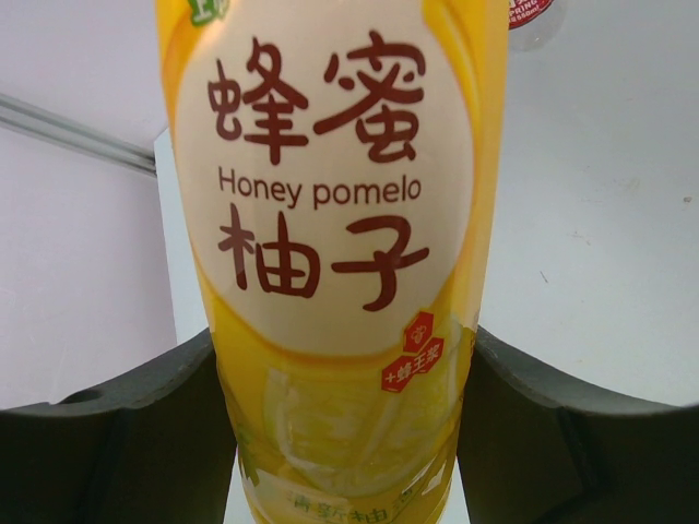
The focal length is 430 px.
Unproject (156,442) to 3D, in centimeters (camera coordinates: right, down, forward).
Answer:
(-3.4, 3.1, 7.4)

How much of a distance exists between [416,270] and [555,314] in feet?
0.965

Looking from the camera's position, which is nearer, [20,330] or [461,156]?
[461,156]

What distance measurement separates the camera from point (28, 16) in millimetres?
495

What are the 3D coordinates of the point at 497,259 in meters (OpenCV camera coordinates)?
(0.120, -0.005, 0.355)

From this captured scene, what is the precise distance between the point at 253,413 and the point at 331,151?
0.057 m

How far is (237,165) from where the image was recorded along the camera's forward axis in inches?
2.47

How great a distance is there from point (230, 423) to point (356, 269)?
0.063 meters

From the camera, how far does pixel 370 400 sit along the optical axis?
8.0 cm

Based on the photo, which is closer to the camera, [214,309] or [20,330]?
[214,309]

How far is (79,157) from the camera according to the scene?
0.654 meters

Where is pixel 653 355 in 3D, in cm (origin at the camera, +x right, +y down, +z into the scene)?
(20.2, 6.1, 28.4)

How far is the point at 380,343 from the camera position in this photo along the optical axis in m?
0.074

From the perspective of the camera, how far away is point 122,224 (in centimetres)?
66.7

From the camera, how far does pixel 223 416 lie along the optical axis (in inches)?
4.06

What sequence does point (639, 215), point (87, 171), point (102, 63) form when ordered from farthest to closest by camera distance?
point (87, 171), point (102, 63), point (639, 215)

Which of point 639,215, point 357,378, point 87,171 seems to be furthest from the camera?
point 87,171

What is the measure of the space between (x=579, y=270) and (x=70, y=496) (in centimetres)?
33.6

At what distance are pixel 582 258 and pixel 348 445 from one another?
29.3cm

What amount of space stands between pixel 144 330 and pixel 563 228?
567mm

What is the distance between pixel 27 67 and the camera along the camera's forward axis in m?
0.547

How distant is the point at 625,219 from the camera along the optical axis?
306 millimetres

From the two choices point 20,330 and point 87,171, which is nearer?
point 20,330
